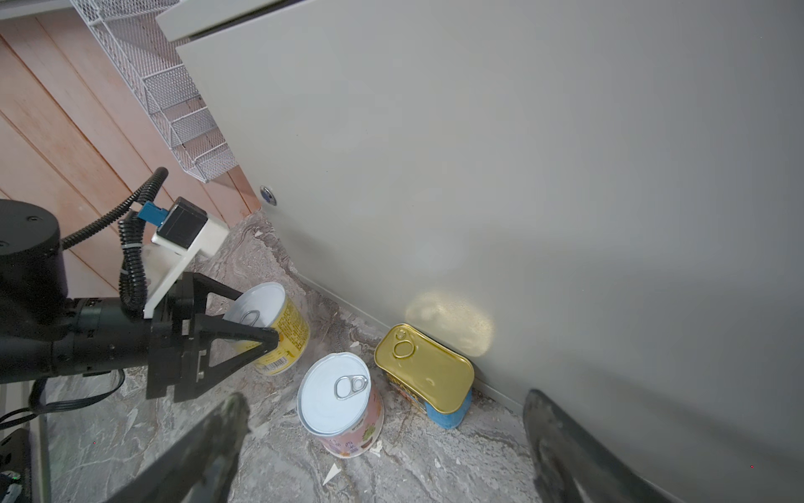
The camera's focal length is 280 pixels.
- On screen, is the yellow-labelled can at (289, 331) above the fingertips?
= yes
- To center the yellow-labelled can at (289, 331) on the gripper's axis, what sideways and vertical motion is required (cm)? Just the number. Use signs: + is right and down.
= [-9.6, 12.3]
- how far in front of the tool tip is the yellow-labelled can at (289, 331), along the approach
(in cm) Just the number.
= 16.9
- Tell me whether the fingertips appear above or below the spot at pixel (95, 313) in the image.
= below
